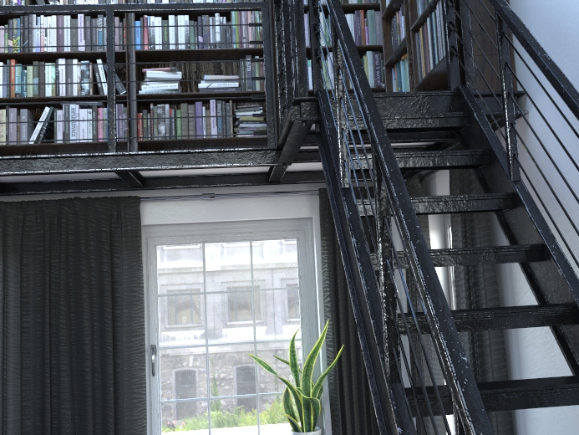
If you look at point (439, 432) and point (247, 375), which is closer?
point (439, 432)

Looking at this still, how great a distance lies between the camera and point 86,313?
4.67 metres

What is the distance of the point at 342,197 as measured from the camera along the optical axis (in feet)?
7.60

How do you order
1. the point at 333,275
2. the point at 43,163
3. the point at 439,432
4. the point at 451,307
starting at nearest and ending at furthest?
the point at 43,163 < the point at 439,432 < the point at 451,307 < the point at 333,275

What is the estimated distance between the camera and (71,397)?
4668mm

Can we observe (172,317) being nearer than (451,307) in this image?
No

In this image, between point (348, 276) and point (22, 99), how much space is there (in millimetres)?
3108

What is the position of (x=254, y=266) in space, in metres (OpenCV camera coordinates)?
(-0.24, 0.33, 5.05)

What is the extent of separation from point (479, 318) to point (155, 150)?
10.8 feet

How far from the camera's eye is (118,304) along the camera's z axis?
4.76 meters

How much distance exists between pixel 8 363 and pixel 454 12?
3.36 meters

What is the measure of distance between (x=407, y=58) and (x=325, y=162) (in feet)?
4.55

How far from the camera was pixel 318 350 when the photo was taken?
4.62 m

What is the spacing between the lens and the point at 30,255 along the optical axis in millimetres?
4700

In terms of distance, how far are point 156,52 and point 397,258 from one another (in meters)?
3.42

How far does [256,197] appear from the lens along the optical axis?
494 centimetres

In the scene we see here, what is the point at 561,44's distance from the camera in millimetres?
2620

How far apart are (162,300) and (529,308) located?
3.34 metres

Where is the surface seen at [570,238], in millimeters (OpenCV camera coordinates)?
(1013, 77, 2656)

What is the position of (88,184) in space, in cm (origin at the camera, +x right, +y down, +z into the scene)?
(-129, -22, 481)

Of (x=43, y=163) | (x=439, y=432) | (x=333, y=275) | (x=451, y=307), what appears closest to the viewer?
(x=43, y=163)

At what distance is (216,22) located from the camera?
4.75 meters
